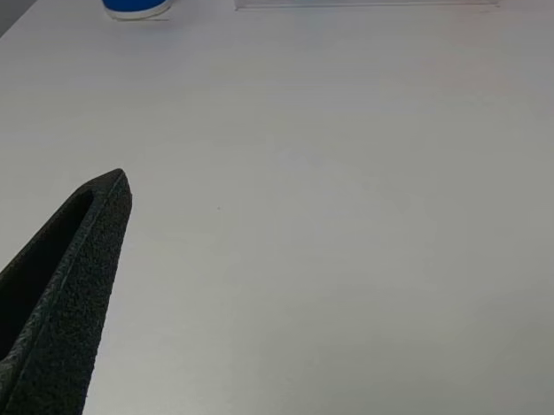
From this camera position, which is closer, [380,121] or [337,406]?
[337,406]

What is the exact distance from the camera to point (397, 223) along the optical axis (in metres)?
0.299

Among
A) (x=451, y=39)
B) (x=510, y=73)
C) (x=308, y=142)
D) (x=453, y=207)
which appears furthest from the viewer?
(x=451, y=39)

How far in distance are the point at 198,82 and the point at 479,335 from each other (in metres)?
0.275

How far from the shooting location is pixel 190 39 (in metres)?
0.483

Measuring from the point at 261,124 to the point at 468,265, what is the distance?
169 mm

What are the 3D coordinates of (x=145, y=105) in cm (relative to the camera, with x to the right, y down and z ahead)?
(-9.0, -7.1, 40.5)

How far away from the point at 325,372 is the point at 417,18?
358mm

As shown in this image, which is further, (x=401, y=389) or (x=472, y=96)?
(x=472, y=96)

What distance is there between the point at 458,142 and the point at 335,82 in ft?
0.350

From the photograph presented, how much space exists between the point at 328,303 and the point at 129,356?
0.295ft

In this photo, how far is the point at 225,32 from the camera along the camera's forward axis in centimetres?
48.8

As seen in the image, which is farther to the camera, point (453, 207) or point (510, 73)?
point (510, 73)

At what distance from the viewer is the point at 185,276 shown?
0.283 meters

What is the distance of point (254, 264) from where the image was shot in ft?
0.936

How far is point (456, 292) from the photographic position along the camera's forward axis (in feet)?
0.860

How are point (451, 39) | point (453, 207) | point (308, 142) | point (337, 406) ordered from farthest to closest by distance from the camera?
point (451, 39) → point (308, 142) → point (453, 207) → point (337, 406)

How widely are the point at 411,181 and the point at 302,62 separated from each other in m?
0.161

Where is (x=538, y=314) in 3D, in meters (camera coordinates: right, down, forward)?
(0.117, 0.048, 0.249)

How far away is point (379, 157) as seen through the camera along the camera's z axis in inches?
13.50

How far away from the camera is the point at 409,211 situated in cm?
30.5

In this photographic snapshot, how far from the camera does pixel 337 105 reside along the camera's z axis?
0.389 metres

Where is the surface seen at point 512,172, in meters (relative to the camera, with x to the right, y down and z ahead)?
(0.138, -0.021, 0.324)
